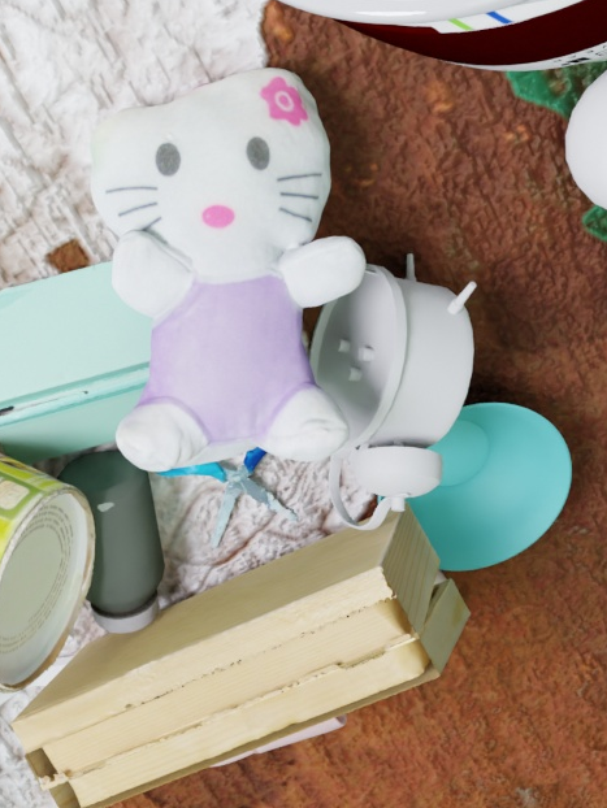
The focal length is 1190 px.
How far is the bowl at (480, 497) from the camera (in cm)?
75.4
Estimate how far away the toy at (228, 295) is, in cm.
62.5
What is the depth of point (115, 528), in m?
0.71
